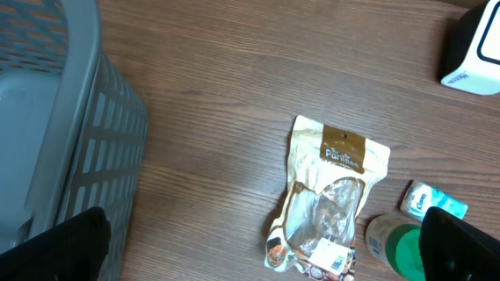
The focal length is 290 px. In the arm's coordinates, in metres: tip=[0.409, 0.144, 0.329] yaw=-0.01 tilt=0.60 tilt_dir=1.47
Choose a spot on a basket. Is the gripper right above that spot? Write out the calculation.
Basket: at (58, 114)
Where the gripper would land: (234, 178)
Error right in the image: about -0.100 m
Error up in the image: about 0.045 m
Image right, in the arm's axes = (cos(yaw), sin(yaw)) = (cos(-0.01), sin(-0.01)) = (1.000, -0.010)
Image up, in the arm's axes = (-sin(yaw), cos(yaw)) = (0.010, 1.000)
Move = error right * image right + error up * image up = -0.100 * (1.000, -0.010) + 0.045 * (0.010, 1.000) = (-0.100, 0.046) m
Goal = tip + move = (0.409, 0.144) + (-0.100, 0.046) = (0.309, 0.190) m
Distance to move = sqrt((-0.100)^2 + 0.046^2) = 0.110 m
Lined up (within 0.02 m)? 0.110 >= 0.02, so no
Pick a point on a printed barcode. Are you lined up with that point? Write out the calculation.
Printed barcode: at (337, 263)
Where the gripper would land: (234, 178)
Error right in the image: about 0.142 m
Error up in the image: about -0.113 m
Image right, in the arm's axes = (cos(yaw), sin(yaw)) = (cos(-0.01), sin(-0.01)) = (1.000, -0.010)
Image up, in the arm's axes = (-sin(yaw), cos(yaw)) = (0.010, 1.000)
Move = error right * image right + error up * image up = 0.142 * (1.000, -0.010) + (-0.113) * (0.010, 1.000) = (0.141, -0.114) m
Goal = tip + move = (0.409, 0.144) + (0.141, -0.114) = (0.550, 0.030) m
Distance to move = sqrt(0.141^2 + (-0.114)^2) = 0.181 m
Lined up (within 0.02 m)? 0.181 >= 0.02, so no
